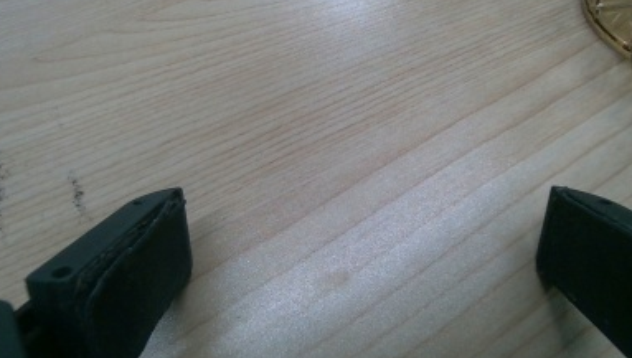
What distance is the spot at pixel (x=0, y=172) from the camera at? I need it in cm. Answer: 11.4
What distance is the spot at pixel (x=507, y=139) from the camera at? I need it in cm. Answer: 11.9
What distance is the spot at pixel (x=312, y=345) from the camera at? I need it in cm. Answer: 9.2
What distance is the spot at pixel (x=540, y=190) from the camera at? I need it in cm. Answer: 11.1
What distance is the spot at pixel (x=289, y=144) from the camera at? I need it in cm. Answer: 11.8
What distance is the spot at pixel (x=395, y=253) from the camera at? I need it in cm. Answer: 10.2
